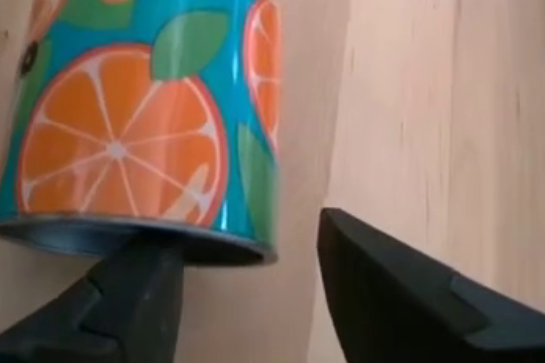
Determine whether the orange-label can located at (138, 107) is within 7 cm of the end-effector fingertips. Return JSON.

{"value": true}

